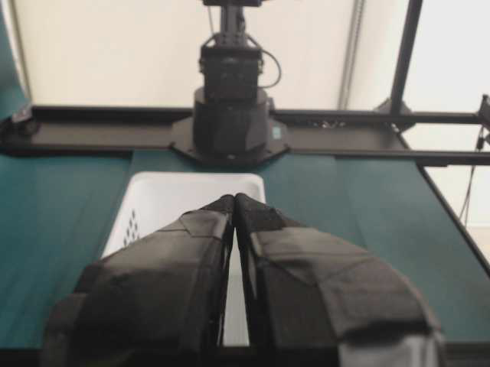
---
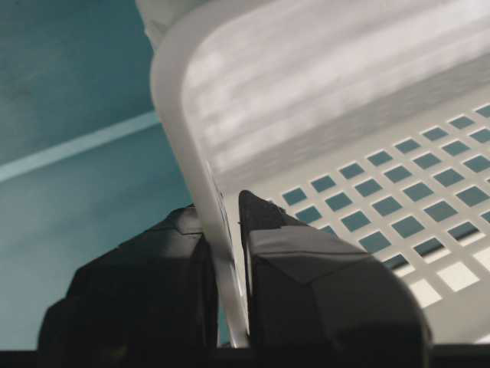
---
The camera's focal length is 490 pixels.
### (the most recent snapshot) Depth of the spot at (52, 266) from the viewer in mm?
482

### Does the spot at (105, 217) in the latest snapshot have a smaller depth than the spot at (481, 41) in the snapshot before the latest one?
yes

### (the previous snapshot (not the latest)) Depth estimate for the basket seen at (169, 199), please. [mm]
522

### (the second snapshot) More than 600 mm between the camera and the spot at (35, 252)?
no

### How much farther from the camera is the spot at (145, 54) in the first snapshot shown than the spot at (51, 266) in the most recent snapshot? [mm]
819

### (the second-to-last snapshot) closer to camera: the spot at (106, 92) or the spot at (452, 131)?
spot at (452, 131)

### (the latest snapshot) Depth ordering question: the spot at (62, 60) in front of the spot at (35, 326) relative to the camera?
yes

